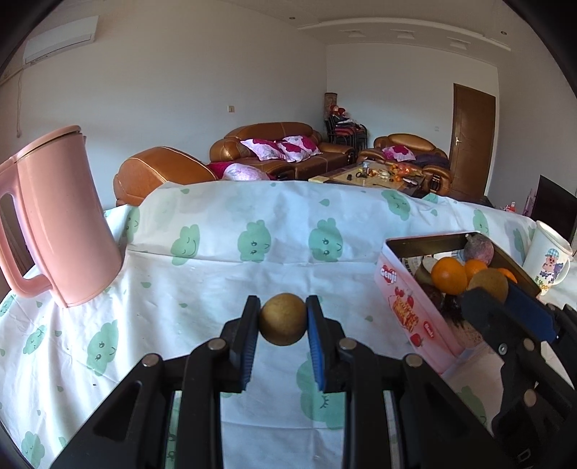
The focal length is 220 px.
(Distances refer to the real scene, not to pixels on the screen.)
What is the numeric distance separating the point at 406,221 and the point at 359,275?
0.12 meters

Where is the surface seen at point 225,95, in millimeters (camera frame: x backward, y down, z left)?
(-2208, -1874, 696)

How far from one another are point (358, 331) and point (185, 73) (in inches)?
107.55

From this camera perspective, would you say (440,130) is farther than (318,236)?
Yes

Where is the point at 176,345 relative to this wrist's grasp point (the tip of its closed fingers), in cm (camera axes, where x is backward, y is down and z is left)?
(-3.1, 5.0, 9.1)

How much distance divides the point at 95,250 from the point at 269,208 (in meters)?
0.25

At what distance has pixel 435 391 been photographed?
46mm

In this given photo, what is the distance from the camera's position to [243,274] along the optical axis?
0.24 m

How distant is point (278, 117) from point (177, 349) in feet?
11.65

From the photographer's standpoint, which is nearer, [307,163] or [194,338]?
[194,338]

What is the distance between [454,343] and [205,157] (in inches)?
107.32

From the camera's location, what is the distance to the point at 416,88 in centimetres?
268.3

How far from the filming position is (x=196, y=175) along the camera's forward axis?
1042 mm

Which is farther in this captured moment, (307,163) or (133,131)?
(307,163)

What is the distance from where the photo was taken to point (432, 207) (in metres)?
0.28

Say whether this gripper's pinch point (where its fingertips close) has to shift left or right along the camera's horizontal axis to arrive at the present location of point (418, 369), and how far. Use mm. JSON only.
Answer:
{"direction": "right", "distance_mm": 48}

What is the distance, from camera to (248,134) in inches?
95.59

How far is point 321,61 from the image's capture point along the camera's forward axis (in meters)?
3.24

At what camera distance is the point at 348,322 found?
0.19m

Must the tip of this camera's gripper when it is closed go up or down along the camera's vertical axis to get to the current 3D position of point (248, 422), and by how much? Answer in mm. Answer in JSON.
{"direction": "down", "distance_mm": 83}

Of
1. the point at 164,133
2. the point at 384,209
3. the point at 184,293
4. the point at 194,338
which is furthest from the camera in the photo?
the point at 164,133

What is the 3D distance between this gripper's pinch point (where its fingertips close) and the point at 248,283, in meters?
0.11

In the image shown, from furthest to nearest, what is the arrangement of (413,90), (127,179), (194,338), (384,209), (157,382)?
(413,90) → (127,179) → (384,209) → (194,338) → (157,382)

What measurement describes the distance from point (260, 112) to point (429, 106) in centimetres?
305.1

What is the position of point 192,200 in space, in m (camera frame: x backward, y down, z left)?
(-0.302, -0.069, 0.132)

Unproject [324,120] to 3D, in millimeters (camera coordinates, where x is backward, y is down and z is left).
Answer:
(-3852, -2529, -847)

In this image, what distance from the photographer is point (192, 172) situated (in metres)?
1.04
